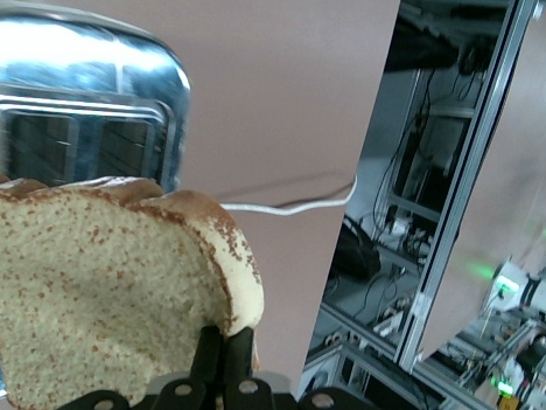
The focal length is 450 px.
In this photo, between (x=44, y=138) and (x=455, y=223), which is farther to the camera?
(x=455, y=223)

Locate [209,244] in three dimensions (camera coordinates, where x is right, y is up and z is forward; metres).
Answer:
(-0.020, -0.012, 0.143)

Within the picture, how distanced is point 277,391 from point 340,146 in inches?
25.63

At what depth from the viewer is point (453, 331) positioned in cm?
165.5

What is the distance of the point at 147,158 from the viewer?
30.0 centimetres

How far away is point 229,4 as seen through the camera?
1.649ft

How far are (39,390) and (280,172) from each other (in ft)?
1.669

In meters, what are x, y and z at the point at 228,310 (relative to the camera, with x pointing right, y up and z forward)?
(-0.015, -0.034, 0.146)

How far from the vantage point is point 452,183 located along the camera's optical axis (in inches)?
51.10

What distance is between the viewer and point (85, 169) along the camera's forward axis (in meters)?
0.272

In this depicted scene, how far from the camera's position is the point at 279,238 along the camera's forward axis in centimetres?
73.1

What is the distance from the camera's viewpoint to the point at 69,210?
0.519 ft

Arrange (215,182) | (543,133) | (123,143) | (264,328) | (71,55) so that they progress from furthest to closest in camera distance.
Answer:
(543,133), (264,328), (215,182), (123,143), (71,55)

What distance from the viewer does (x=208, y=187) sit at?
0.585 metres

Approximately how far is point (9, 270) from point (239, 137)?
432mm

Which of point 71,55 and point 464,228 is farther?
point 464,228

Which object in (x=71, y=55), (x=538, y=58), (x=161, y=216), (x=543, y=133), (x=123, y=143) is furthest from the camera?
(x=543, y=133)

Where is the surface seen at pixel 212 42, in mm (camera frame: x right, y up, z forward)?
(-69, 186, 507)

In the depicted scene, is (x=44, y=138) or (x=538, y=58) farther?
(x=538, y=58)

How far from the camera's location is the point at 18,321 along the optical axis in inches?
7.24

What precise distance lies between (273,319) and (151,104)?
0.593 metres

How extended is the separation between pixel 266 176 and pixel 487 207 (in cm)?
100.5

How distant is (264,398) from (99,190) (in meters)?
0.088
